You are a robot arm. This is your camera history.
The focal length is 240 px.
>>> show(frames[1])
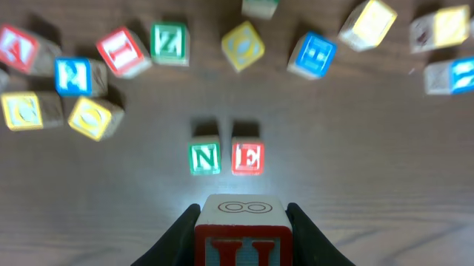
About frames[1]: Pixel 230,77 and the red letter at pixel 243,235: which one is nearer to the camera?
the red letter at pixel 243,235
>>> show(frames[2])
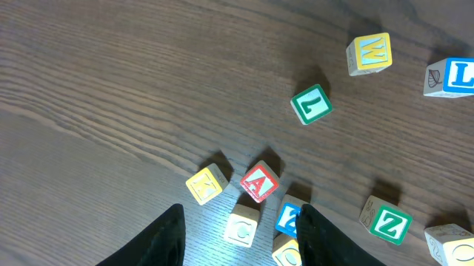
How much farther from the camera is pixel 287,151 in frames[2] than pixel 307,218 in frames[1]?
7.3 inches
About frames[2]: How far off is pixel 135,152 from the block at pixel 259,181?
~6.3 inches
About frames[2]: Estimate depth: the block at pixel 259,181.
~9.4 inches
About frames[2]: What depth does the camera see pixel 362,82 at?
~9.8 inches
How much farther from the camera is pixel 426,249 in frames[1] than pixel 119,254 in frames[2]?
9.1 inches
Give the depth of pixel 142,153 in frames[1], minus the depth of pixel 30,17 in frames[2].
-2.5 inches
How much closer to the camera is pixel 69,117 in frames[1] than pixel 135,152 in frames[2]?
2.2 inches
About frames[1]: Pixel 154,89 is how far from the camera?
~9.5 inches
